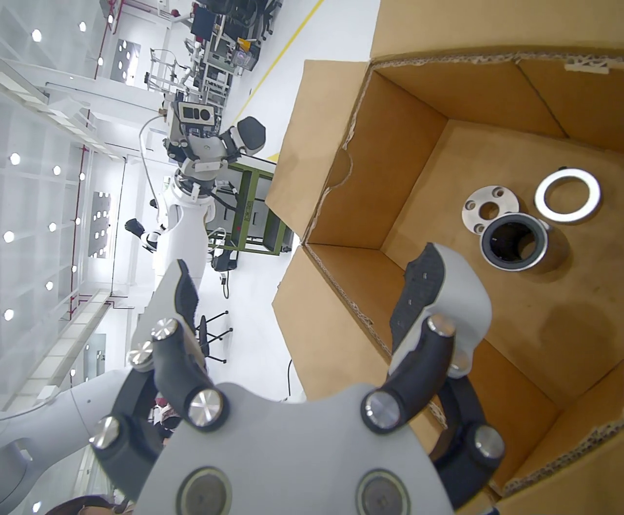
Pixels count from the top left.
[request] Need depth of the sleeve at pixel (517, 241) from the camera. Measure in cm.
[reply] 21.1
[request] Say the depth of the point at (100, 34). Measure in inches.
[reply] 177.9
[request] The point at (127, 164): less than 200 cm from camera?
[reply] no
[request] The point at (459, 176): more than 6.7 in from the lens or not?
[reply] yes
